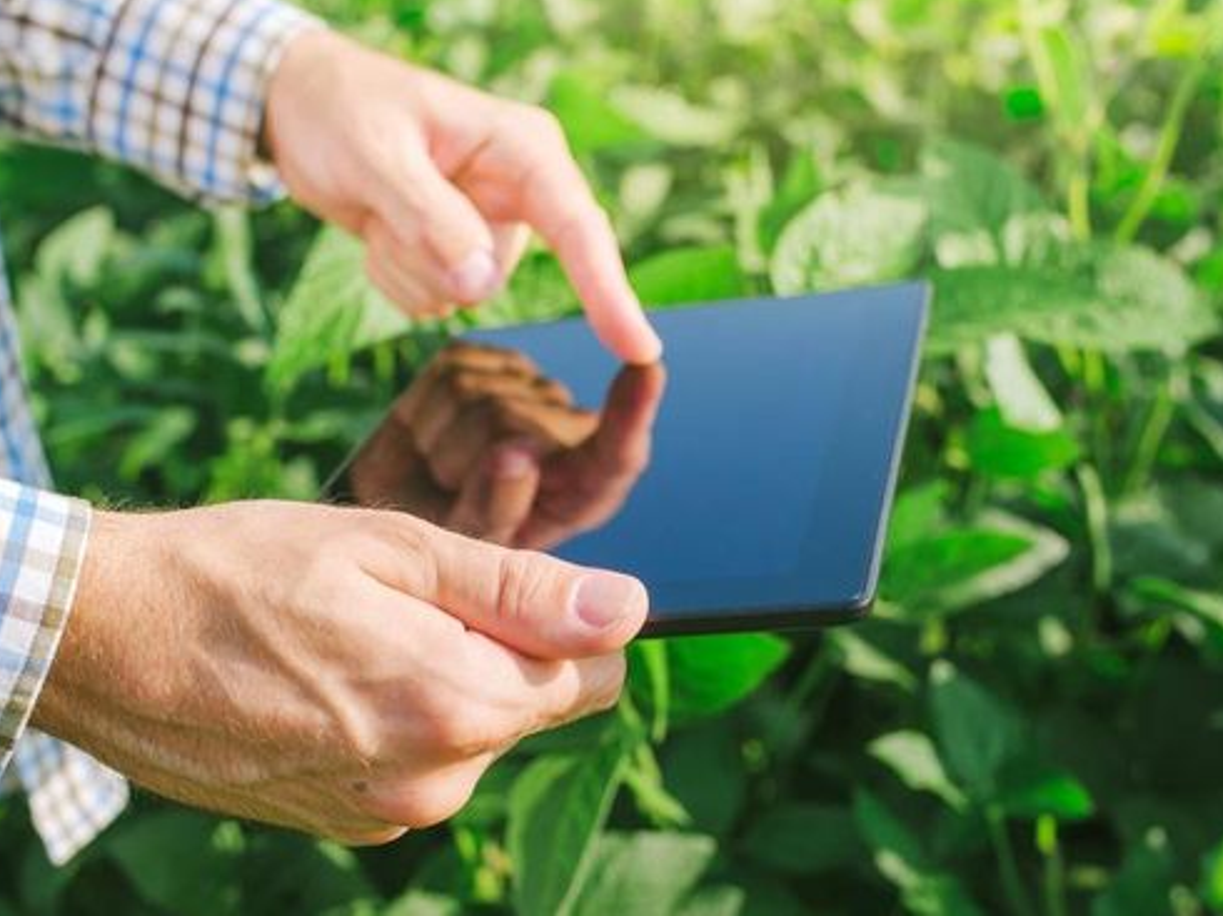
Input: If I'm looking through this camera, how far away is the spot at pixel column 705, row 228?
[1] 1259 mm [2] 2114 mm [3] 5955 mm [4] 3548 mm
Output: [1]
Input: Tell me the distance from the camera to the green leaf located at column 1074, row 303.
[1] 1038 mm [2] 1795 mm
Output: [1]
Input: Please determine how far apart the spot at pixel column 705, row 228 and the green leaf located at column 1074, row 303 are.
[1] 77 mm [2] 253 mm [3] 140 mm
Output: [2]
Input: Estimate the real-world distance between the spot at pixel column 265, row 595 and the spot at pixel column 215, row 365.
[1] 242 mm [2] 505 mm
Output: [2]
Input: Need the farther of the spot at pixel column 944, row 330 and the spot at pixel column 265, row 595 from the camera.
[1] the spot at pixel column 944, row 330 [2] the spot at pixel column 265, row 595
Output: [1]
